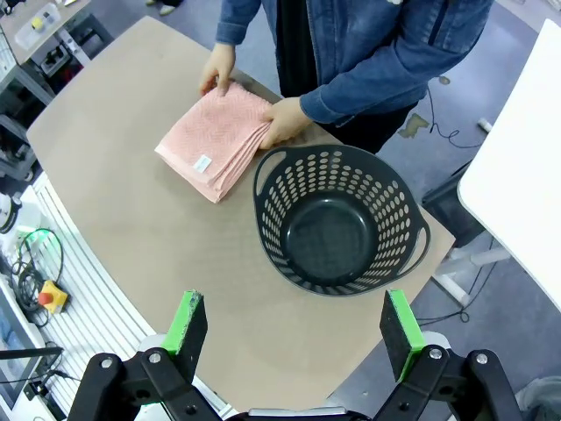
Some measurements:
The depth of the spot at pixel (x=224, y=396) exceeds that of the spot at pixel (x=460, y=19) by 25.5 cm.
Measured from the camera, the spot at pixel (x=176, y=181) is 72.2 cm away.
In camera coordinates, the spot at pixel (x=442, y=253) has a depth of 64.1 cm.
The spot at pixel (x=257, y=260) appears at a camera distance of 66.2 cm.
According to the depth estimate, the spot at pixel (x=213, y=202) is 69.6 cm from the camera.
